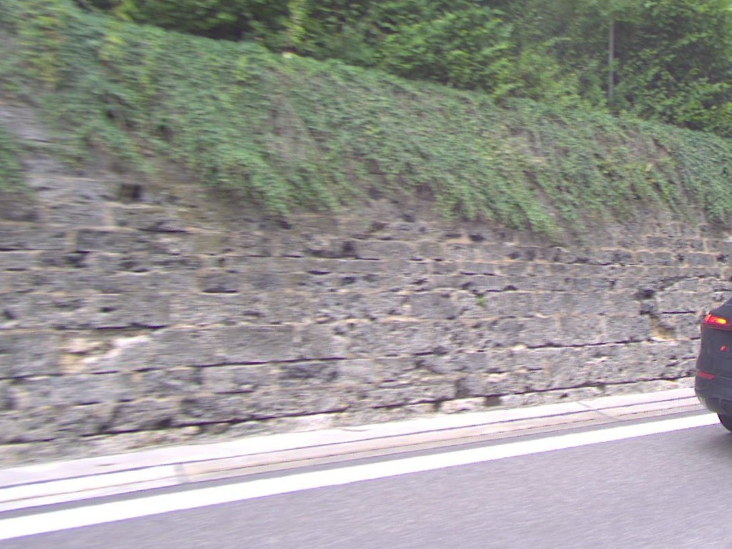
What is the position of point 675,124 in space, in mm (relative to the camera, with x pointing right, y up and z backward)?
(4138, 1930, -8524)

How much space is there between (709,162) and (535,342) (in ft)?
13.0

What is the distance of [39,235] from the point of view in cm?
534

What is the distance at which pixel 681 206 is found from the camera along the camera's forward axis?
8.23 metres

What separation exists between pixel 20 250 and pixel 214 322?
1438mm

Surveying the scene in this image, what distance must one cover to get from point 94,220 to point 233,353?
1434 mm

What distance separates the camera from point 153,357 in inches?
213

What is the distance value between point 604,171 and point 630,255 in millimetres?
1025

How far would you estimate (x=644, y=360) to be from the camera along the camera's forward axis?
14.0 ft

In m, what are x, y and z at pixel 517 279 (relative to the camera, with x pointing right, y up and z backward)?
(1.60, -0.05, -6.93)

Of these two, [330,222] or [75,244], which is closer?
[75,244]

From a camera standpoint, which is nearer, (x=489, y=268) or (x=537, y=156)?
(x=489, y=268)

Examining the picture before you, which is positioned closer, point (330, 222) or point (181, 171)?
point (181, 171)

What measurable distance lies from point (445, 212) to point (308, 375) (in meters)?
2.08

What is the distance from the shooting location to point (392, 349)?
624 centimetres

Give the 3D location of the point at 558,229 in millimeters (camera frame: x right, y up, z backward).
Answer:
(2135, 474, -7232)

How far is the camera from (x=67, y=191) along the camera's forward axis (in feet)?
17.8

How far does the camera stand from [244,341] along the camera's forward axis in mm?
5729

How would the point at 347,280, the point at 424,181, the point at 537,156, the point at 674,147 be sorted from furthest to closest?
the point at 674,147, the point at 537,156, the point at 424,181, the point at 347,280

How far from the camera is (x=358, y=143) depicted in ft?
21.3

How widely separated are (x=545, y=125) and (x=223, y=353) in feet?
14.1

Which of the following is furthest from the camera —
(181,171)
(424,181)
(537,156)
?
(537,156)

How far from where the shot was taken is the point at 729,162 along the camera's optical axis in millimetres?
8709
